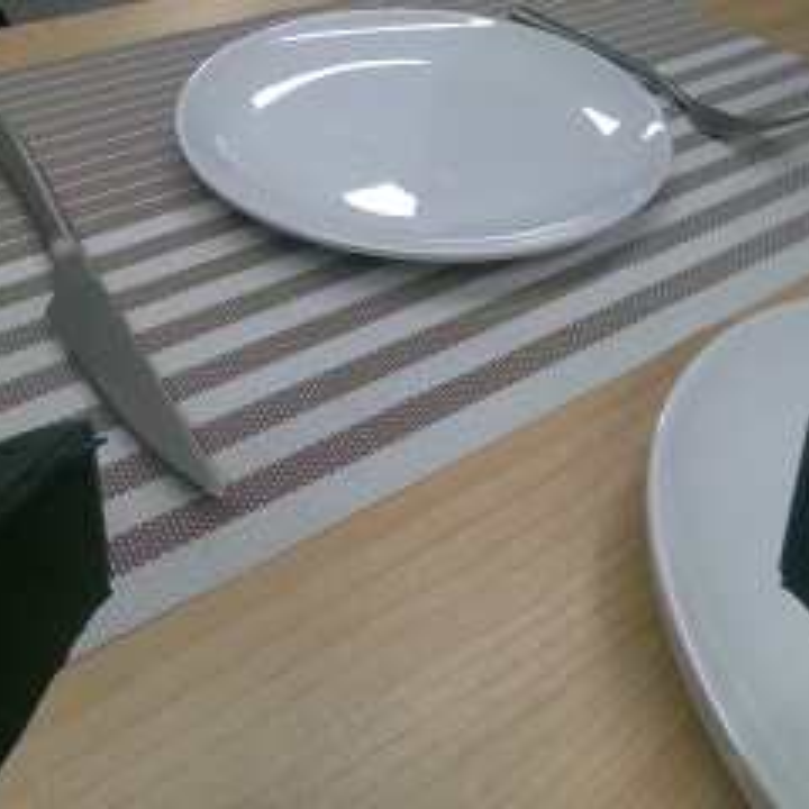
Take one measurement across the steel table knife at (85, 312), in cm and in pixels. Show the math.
Real size ≈ 2.0 cm
Endpoints: (54, 331), (109, 298)
Size in the image = √((109 − 54)² + (331 − 298)²) = 64 px
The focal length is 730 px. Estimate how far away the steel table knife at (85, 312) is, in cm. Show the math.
Depth = focal length × real size / size in the image = 730 × 2.0 / 64 = 22.8 cm
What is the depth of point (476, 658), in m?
0.168
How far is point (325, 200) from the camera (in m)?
0.277
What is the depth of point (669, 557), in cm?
16.1
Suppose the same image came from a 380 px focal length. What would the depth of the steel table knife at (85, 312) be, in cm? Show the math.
Depth = focal length × real size / size in the image = 380 × 2.0 / 64 = 11.9 cm
